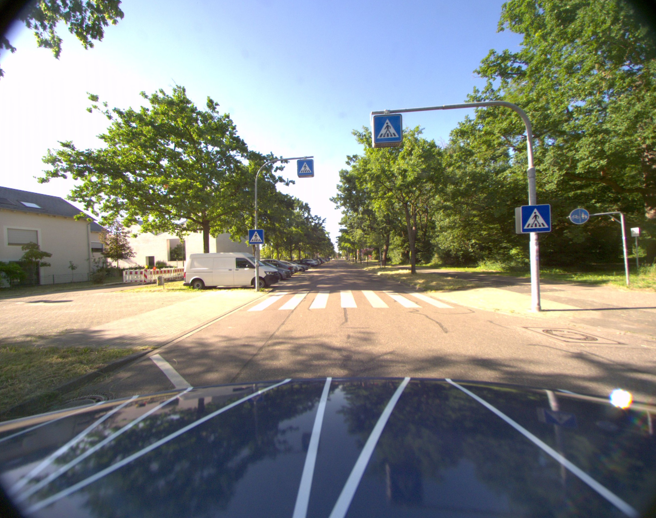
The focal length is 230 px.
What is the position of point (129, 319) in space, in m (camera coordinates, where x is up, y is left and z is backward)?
(-1.89, 6.23, -7.29)

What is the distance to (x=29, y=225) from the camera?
21691 millimetres

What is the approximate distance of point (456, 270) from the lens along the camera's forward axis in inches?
847

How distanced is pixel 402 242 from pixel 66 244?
42.5 metres

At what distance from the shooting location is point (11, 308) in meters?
9.49

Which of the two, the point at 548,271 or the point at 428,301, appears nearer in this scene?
the point at 428,301

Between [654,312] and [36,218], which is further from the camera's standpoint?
[36,218]

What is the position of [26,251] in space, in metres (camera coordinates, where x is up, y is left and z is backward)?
(0.65, 27.54, -21.40)

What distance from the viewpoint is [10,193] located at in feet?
75.3

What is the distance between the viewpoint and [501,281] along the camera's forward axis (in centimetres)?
1275

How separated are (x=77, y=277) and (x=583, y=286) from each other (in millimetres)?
40655

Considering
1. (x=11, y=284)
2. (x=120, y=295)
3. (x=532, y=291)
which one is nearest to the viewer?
(x=532, y=291)

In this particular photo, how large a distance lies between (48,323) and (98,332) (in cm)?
267

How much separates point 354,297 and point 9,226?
31180 mm

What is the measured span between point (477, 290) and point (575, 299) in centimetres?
312

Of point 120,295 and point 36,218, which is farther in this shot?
point 36,218

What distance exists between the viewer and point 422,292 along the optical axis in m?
11.1

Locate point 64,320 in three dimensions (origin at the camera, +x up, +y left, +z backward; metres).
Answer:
(-1.93, 8.32, -7.35)

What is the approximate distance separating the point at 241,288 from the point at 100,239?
91.8 ft

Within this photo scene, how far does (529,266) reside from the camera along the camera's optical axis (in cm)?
1680

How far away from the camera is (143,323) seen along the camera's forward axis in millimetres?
6803

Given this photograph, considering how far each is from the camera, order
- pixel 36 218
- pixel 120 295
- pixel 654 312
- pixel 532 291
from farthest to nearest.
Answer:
pixel 36 218 > pixel 120 295 > pixel 532 291 > pixel 654 312

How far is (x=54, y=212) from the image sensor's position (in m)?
23.7
